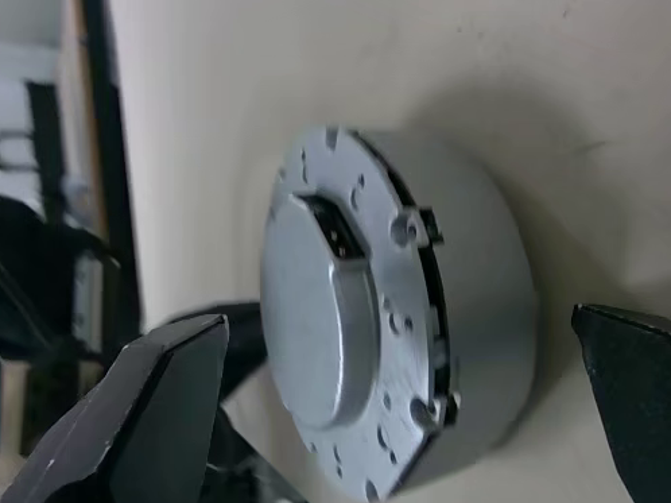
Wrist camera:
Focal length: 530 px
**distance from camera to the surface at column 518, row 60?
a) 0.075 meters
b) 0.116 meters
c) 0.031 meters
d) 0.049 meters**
b

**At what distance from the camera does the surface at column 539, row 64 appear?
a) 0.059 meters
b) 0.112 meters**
b

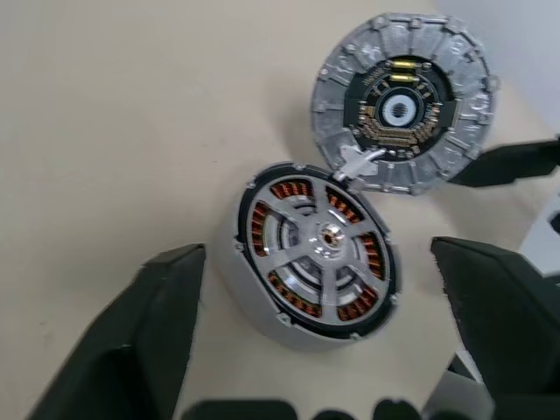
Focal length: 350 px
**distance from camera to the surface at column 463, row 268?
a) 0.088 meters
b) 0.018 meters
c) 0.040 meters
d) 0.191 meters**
a

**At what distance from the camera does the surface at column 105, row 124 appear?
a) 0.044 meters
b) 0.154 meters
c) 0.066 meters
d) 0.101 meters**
b

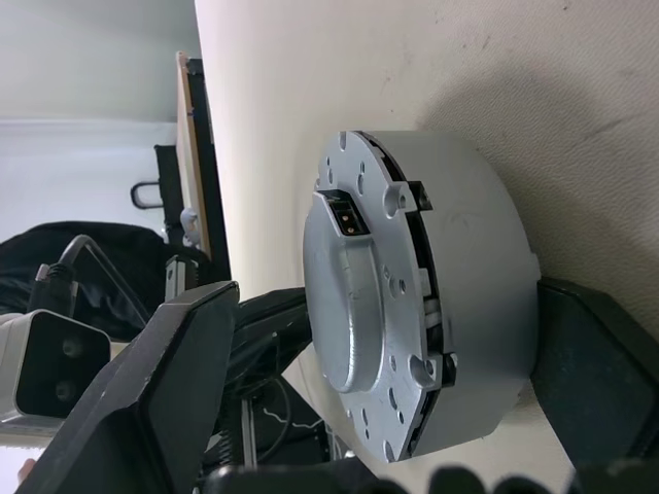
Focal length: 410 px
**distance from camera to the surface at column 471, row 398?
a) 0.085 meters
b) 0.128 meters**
a

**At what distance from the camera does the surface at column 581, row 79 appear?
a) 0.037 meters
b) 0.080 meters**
b

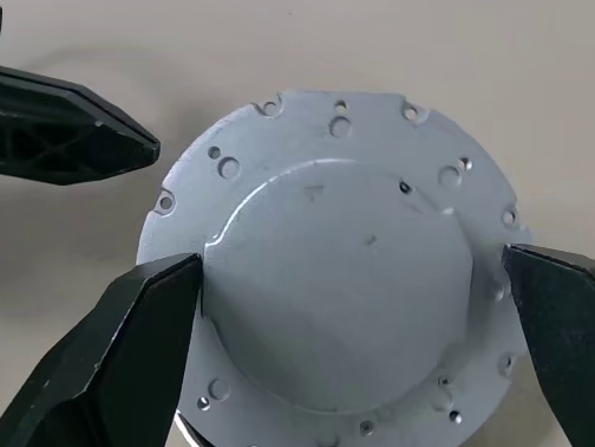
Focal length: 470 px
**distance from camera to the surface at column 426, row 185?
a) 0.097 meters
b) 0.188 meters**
a

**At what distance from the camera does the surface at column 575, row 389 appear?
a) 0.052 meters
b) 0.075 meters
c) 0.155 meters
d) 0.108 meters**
b

